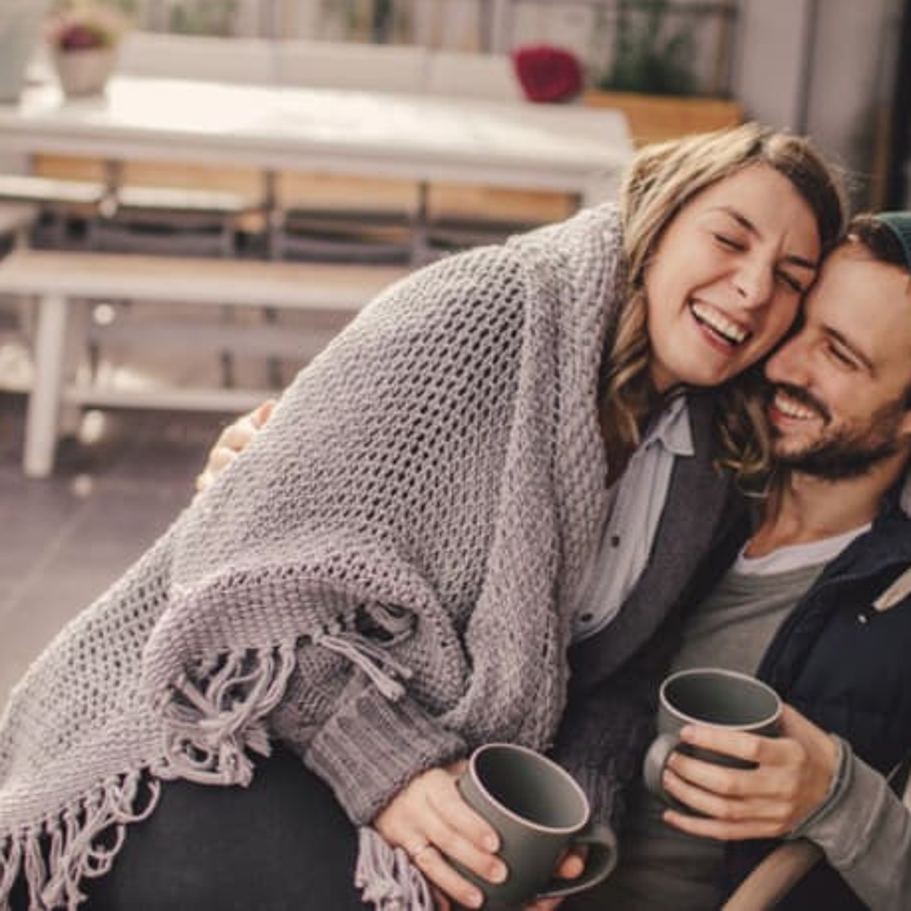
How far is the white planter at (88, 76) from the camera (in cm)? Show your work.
Edges: (54, 67), (115, 67)
Real size ≈ 17.7 cm
Apparent size = 115 − 54 = 61 px
Focal length ≈ 1480 px
Distance = focal length × real size ÷ apparent size = 1480 × 17.7 ÷ 61 = 429.4 cm
